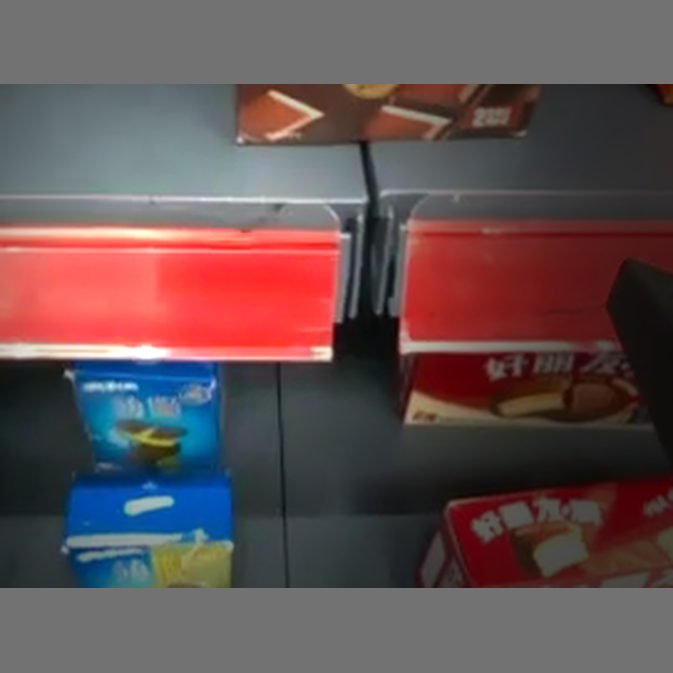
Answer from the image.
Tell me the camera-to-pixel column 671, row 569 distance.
18 in
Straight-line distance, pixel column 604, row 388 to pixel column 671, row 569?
6 in
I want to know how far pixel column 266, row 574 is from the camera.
21 in
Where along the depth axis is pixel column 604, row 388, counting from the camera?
23 in
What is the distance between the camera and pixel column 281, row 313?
9 in
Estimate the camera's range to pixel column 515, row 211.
9 in
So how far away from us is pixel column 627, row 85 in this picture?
10 in
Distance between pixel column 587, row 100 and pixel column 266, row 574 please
15 in
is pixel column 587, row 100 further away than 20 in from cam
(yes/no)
no
